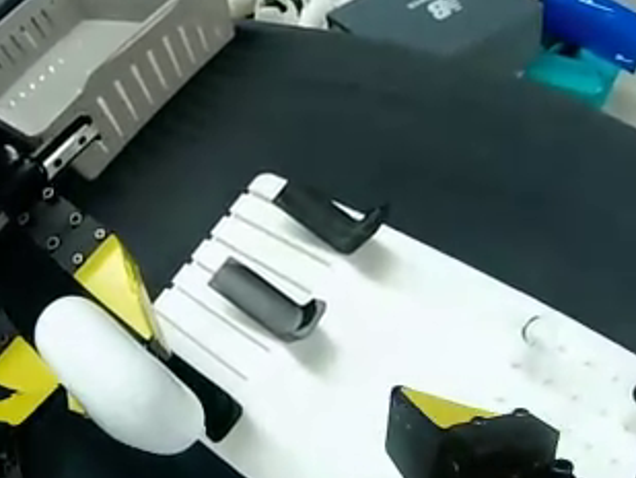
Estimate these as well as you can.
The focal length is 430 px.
I'm wondering how far the spot at pixel (x=406, y=79) is from the spot at pixel (x=585, y=178). (Unit: m) Answer in JSON.

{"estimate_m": 0.162}

The spot at pixel (x=83, y=172) is how far from the camera in m? Answer in JSON.

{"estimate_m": 0.321}

Depth reading at the spot at pixel (x=585, y=178) in m? Answer in JSON.

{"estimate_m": 0.263}

Compute the depth of the spot at pixel (x=406, y=79) in camera coordinates. (Unit: m) Answer in JSON.

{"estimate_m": 0.335}

The spot at pixel (x=515, y=159) to the spot at pixel (x=221, y=60), how far in m? Answer in JSON.

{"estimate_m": 0.281}

Compute the depth of the spot at pixel (x=427, y=349) in camera coordinates. (Unit: m) Answer in JSON.

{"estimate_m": 0.217}

